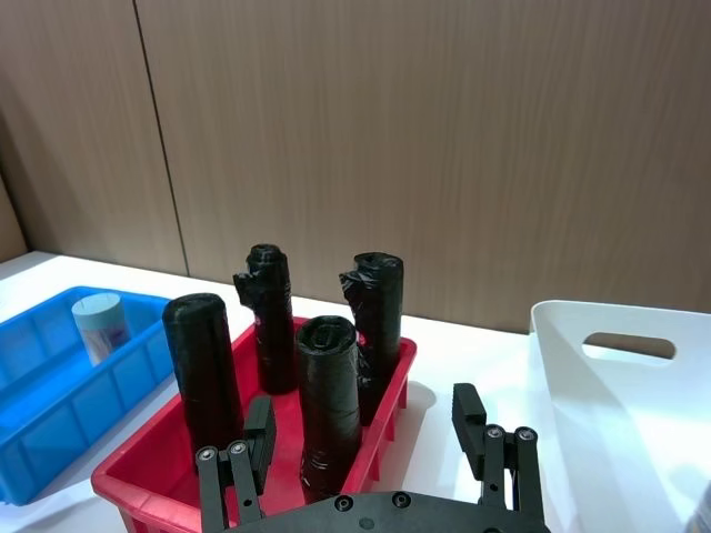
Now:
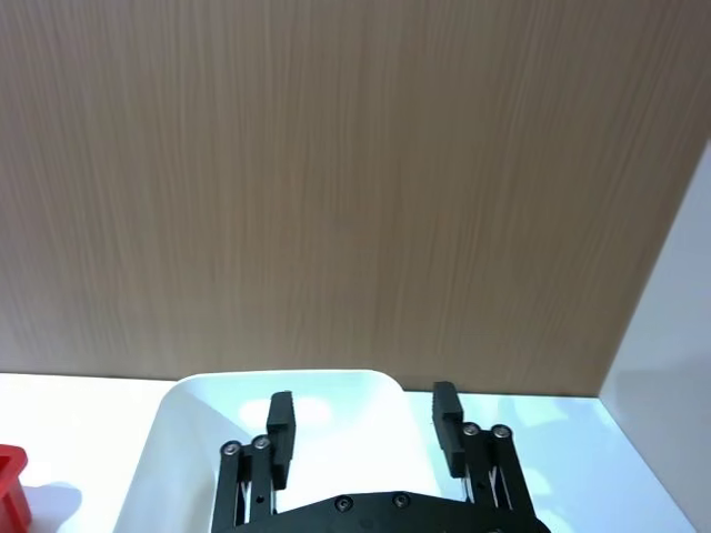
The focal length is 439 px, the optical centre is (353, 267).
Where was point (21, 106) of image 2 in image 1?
[413, 91]
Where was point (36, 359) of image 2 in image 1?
hidden
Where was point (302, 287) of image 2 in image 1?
[625, 248]
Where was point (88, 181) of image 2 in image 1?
[449, 149]
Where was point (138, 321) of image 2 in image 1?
[459, 272]
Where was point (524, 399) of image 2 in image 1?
out of view
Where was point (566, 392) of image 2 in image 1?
out of view
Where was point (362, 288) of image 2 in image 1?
[693, 252]
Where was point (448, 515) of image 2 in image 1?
on the gripper
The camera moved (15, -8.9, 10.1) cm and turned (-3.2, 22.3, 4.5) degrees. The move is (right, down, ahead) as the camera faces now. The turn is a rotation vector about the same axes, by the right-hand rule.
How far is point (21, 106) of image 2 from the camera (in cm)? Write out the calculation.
Same point in image 1: (413, 91)
Lens distortion: small
With the camera's turn undone = (413, 91) rotated by (3.2, -22.3, -4.5) degrees = (223, 58)
Parallax in x = 223 - 21 = 202 px
Pixels from centre = 223 - 353 = -130 px
Depth = (focal length × move right - pixels from centre × move ahead) / parallax = (439 × 15 - (-130) × 10.1) / 202 = (6585 - (-1313)) / 202 = 7898 / 202 = 39.1 cm
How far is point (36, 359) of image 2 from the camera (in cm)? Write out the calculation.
Same point in image 1: hidden, so can't triangulate
Estimated depth ≈ 50.7 cm
